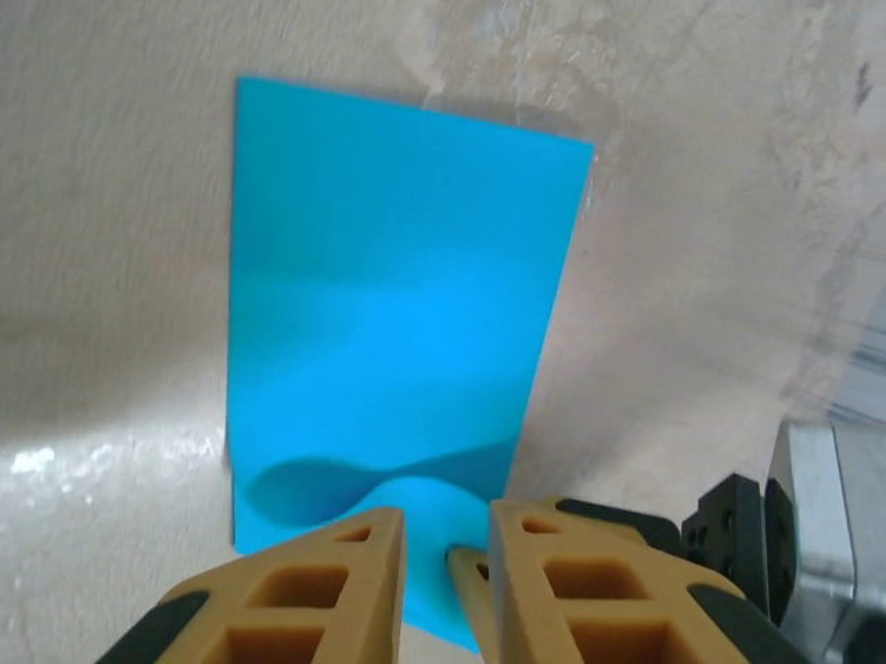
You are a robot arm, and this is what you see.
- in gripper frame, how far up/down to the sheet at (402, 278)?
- 2.6 cm up
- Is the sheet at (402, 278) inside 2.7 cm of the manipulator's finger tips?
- No
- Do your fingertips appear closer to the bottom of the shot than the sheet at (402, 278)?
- Yes
